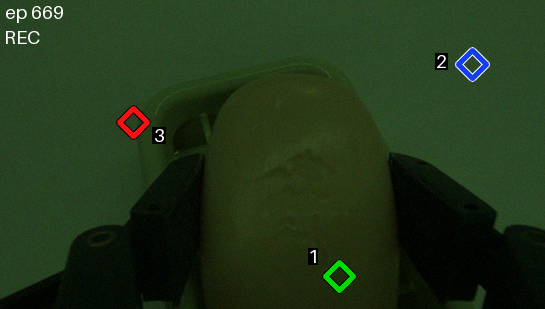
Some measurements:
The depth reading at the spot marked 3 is 15.0 centimeters.
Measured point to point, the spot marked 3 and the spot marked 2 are 18.4 centimeters apart.
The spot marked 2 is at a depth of 17.6 centimeters.
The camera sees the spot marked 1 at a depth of 7.1 centimeters.
